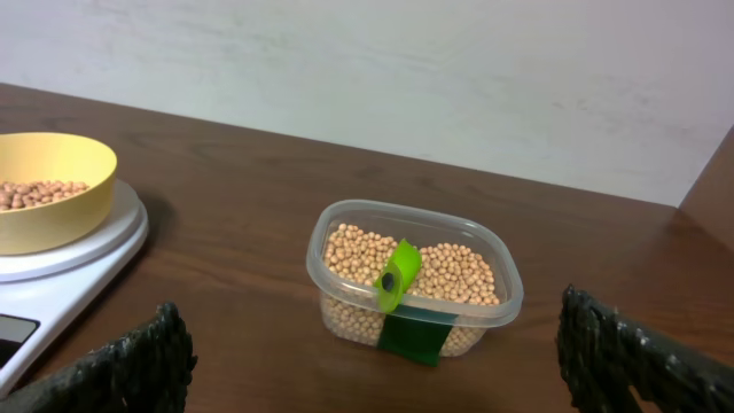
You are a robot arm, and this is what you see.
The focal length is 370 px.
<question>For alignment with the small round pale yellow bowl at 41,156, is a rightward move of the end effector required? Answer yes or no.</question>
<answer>no</answer>
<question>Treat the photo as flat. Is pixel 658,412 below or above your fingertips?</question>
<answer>Pixel 658,412 appears below the fingertips in the photo.</answer>
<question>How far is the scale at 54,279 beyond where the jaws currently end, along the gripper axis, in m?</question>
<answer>Around 0.143 m to go.</answer>
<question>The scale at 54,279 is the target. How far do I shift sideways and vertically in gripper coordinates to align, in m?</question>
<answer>The alignment correction needed for the scale at 54,279 in the gripper's own frame is 0.221 m left and 0.086 m down.</answer>
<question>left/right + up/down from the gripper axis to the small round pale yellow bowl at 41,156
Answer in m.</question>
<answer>It's 0.271 m left and 0.020 m down in the gripper's frame.</answer>
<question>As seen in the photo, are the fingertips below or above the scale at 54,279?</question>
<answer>The fingertips appear below the scale at 54,279 in the photo.</answer>
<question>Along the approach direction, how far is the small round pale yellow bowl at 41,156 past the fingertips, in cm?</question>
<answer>22.3 cm along the approach axis.</answer>
